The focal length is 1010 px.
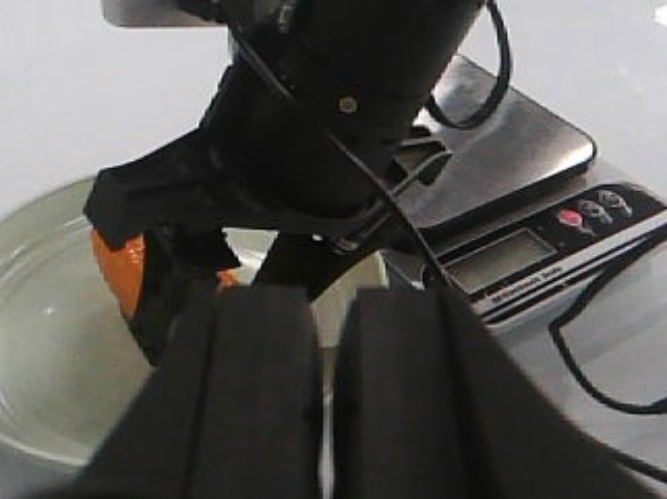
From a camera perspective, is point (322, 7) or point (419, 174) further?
point (419, 174)

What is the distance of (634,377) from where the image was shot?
45.7 centimetres

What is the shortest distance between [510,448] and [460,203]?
41.6cm

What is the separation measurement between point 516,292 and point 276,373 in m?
0.379

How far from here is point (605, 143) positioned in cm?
60.1

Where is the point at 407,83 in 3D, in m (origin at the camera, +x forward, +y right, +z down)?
(0.323, 0.024, -0.053)

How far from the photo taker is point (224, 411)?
90 millimetres

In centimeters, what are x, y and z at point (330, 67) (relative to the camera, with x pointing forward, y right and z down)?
(32.0, -0.1, -5.8)

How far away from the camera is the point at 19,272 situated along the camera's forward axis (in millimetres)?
482

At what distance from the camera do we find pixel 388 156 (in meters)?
0.350

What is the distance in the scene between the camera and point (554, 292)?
465 millimetres

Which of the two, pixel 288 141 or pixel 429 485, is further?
pixel 288 141

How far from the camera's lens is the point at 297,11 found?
0.321 metres

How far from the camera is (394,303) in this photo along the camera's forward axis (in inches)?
4.24

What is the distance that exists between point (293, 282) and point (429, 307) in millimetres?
301

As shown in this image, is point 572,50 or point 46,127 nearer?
point 46,127

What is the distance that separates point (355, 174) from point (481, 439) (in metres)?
0.264
